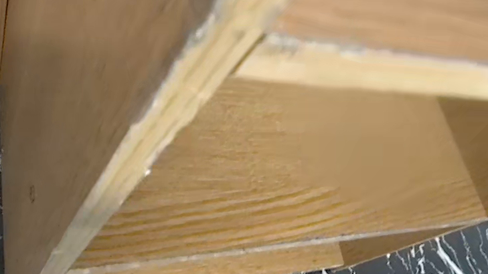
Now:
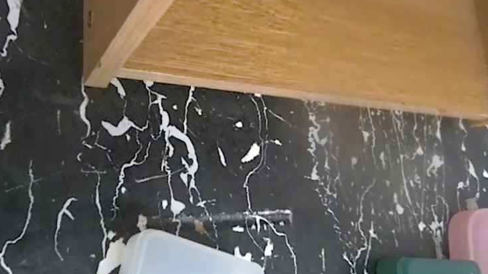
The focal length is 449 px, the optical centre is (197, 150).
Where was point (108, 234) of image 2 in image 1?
out of view
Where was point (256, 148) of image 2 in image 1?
out of view
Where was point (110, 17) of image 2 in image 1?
out of view
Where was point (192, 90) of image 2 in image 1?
out of view
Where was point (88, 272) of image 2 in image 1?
out of view
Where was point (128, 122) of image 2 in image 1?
out of view
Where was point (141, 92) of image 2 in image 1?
out of view
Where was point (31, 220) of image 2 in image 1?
out of view
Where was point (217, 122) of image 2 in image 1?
out of view
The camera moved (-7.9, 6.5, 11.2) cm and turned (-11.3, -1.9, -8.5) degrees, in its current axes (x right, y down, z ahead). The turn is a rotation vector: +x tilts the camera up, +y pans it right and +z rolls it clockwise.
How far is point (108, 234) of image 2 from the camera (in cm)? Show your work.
In image 1: out of view, so can't triangulate
Estimated depth ~ 22.4 cm
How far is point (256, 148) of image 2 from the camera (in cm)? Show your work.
In image 1: out of view, so can't triangulate
Estimated depth ~ 27.2 cm
